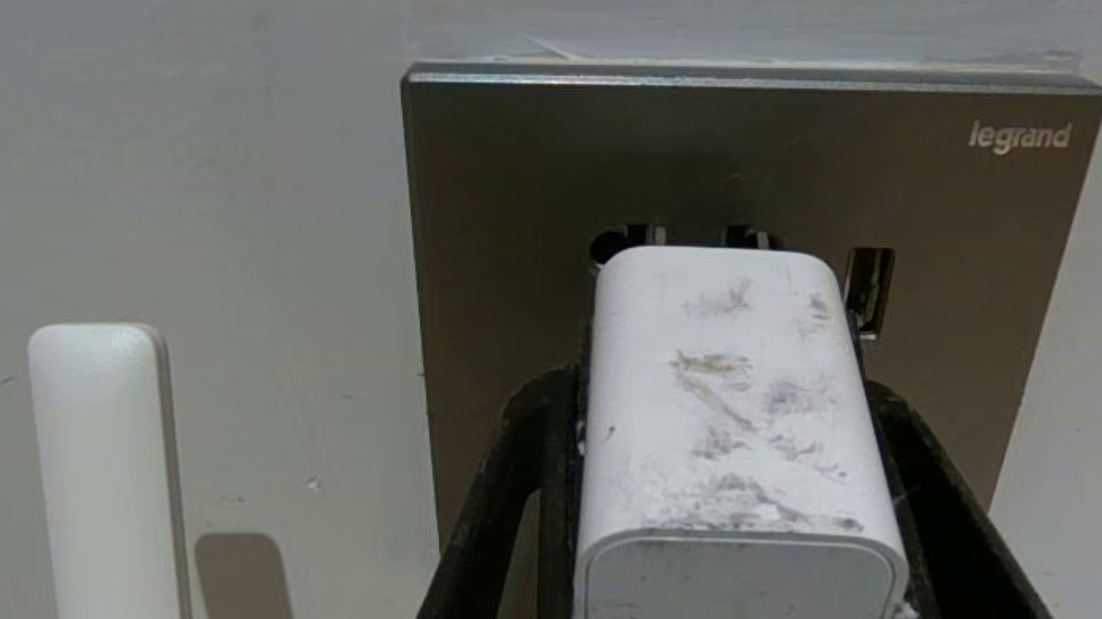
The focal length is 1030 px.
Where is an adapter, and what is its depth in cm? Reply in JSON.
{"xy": [736, 547], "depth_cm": 9.4}
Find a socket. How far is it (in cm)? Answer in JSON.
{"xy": [742, 185], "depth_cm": 12.7}
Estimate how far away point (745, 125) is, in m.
0.123
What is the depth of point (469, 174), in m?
0.124
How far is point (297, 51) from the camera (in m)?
0.125
